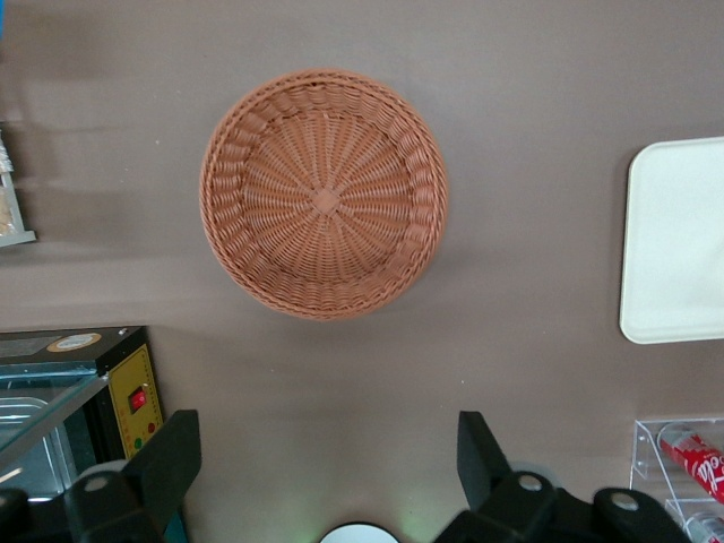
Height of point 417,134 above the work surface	0.047 m
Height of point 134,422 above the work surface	0.082 m
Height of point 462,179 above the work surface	0.000 m
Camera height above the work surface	0.578 m
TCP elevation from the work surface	0.434 m
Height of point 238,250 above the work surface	0.037 m
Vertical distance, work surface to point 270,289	0.046 m
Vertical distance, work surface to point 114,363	0.090 m
